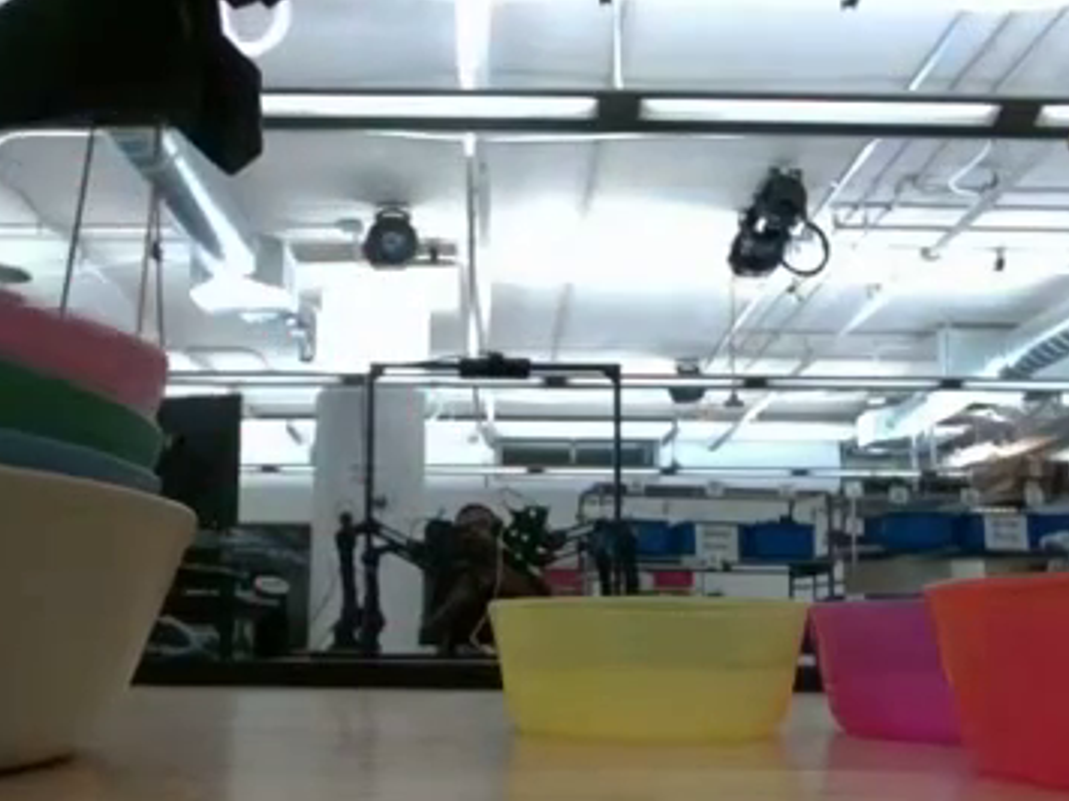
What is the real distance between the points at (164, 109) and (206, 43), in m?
0.04
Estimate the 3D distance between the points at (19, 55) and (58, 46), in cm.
1.0
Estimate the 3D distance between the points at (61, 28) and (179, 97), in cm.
3.2
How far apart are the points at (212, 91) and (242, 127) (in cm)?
2.7
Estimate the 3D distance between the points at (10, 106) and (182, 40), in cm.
6.1
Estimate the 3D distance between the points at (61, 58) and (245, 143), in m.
0.07
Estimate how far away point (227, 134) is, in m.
0.30
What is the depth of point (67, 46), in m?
0.26
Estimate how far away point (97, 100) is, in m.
0.26
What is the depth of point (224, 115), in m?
0.30
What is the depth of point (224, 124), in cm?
30.0
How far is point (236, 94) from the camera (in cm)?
30.0
